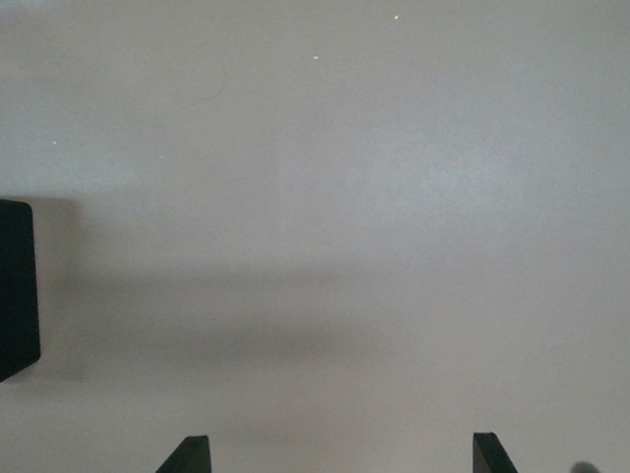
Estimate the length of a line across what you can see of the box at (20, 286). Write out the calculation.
Actual size ≈ 22.1 cm
Edge pixels: (20, 202), (20, 370)
Size in the image = 370 - 202 = 168 px
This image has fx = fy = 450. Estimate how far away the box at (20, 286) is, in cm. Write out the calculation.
Depth = focal length · actual size / size in the image = 450 · 22.1 / 168 = 59.2 cm
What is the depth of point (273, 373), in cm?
63.3
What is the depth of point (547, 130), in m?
0.585
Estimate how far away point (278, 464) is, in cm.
65.3
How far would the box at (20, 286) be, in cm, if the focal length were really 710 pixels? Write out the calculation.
Depth = focal length · actual size / size in the image = 710 · 22.1 / 168 = 93.4 cm
